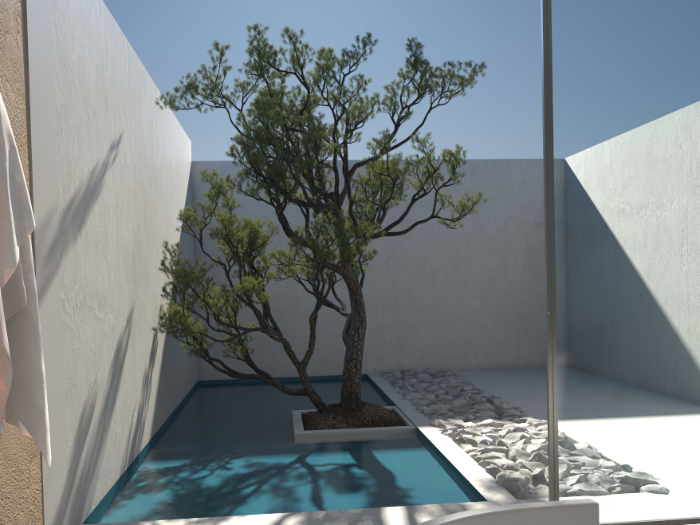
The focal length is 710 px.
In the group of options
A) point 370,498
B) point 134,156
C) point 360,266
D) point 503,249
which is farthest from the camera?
point 503,249

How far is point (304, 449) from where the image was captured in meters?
5.26

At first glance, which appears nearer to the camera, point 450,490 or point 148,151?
point 450,490

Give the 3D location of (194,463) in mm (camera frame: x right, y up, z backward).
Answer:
(-1101, -1422, -4915)

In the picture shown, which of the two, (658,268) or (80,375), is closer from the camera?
(658,268)

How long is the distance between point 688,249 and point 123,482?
3.59 m

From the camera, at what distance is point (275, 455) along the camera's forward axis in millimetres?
5084

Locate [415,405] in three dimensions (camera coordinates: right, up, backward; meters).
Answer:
(0.63, -1.37, -6.69)

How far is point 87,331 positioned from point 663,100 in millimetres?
3148

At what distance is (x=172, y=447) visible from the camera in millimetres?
5441

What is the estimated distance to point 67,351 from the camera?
3.45 metres

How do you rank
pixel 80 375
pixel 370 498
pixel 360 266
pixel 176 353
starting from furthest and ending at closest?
pixel 176 353 → pixel 360 266 → pixel 370 498 → pixel 80 375

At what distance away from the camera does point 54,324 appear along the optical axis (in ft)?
10.7

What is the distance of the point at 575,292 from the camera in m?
3.28

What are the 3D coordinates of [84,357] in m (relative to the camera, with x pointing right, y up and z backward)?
(-1.42, -0.51, -3.76)

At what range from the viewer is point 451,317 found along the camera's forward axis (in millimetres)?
9188

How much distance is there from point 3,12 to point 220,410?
4.82 m

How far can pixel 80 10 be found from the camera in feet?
13.0

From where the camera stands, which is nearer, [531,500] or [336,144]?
[531,500]

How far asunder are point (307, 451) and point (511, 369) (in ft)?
15.4

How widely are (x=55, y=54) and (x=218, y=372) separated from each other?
5904 millimetres

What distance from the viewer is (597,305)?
3288mm

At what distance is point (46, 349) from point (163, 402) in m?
3.20
